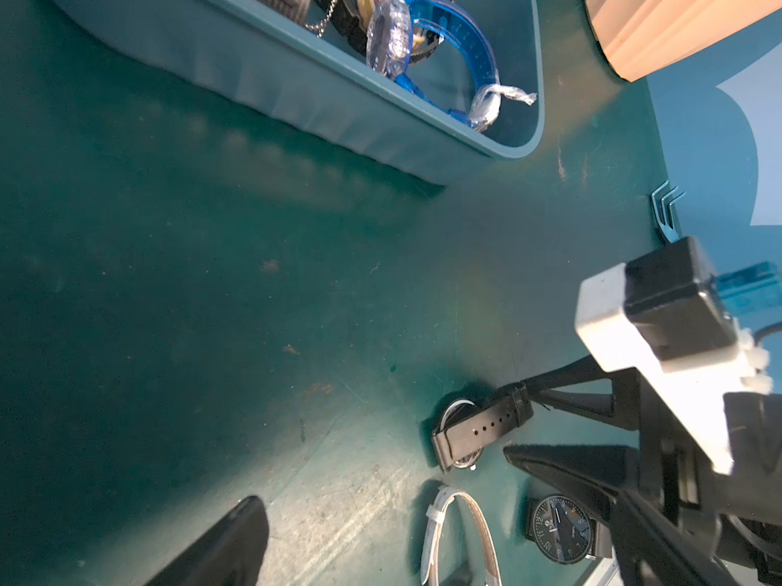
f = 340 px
[request] Right or left: which way to slide the gripper toward the black-dial watch at column 570, row 538?
[reply] right
[request] Along the gripper frame's vertical axis, how far is the black-dial watch at column 570, row 538 from where the gripper points in mm? Leave out the unit. Positive means down.
[reply] 151
